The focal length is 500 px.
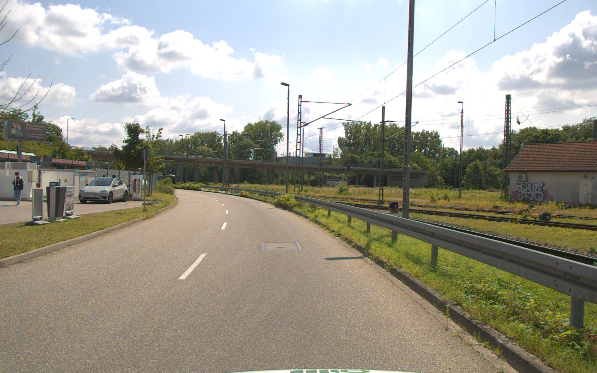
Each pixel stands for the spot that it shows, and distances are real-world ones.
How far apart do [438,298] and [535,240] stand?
38.8 ft

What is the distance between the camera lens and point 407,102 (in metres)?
17.0

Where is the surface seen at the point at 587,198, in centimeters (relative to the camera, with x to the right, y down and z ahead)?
(2748, 137, 4850)

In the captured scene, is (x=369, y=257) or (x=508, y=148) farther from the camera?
(x=508, y=148)

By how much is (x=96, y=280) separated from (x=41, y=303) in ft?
5.33

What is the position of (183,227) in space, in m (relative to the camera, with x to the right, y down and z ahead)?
(-4.30, 1.51, 17.97)

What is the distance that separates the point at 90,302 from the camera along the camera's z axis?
655 cm

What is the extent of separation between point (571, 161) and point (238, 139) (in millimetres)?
39047

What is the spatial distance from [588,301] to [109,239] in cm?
1256

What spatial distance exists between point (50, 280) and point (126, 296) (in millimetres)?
2242

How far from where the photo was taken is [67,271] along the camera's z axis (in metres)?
9.01

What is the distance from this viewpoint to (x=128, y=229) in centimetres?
1722

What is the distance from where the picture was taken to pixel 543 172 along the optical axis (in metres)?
51.7

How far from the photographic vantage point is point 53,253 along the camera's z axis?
11.4 meters

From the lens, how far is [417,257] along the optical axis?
9054mm

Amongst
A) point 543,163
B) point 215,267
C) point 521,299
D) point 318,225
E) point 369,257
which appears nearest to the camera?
point 521,299

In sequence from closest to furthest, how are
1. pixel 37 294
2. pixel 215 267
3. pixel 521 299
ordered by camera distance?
pixel 521 299 → pixel 37 294 → pixel 215 267

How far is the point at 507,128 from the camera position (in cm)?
6042

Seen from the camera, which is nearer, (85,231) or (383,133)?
(85,231)

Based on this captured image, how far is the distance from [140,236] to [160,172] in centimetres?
3234

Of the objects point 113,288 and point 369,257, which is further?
point 369,257

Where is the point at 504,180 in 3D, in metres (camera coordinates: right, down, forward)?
(24.24, -0.40, 60.48)

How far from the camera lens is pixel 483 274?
7324mm
